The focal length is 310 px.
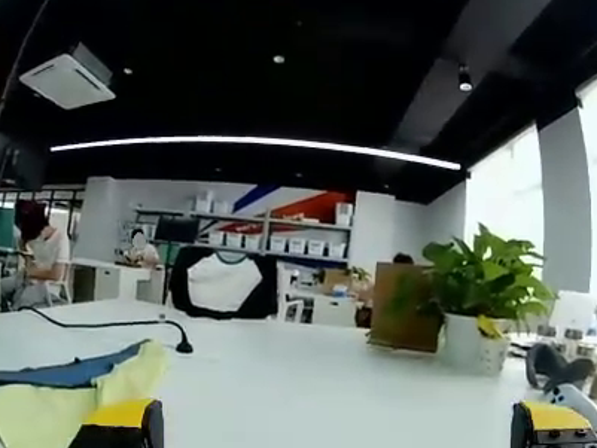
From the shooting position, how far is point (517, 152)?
9.170 feet

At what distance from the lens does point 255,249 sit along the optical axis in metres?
5.30

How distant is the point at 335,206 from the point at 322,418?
17.214 ft

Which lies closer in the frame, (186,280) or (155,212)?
(186,280)

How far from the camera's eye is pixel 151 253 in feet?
13.81

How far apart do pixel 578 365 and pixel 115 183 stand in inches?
284.11

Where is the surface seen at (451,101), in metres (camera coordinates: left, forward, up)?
(-1.472, 2.709, 1.272)

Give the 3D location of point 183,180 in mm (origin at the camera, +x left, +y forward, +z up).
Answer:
(2258, 5879, 884)

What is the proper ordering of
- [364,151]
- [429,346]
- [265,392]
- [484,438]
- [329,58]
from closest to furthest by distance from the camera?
1. [484,438]
2. [265,392]
3. [429,346]
4. [329,58]
5. [364,151]

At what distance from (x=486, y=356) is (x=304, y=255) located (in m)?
4.61

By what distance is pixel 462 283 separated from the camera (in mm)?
641

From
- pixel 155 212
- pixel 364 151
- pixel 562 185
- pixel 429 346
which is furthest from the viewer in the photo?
pixel 155 212

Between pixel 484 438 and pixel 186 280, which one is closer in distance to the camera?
pixel 484 438

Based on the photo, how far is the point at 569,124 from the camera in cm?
183.6

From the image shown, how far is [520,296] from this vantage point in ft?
1.91

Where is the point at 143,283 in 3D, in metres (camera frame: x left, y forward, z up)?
(2.015, 3.658, -0.700)

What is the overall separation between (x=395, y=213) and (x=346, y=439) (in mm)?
5353

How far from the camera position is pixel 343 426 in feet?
1.10

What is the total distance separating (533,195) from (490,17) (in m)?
1.81

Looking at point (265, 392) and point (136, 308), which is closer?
point (265, 392)

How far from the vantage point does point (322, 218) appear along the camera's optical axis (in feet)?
18.08

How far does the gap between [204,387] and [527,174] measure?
337.0 cm

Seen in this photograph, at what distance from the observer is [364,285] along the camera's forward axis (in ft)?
10.24
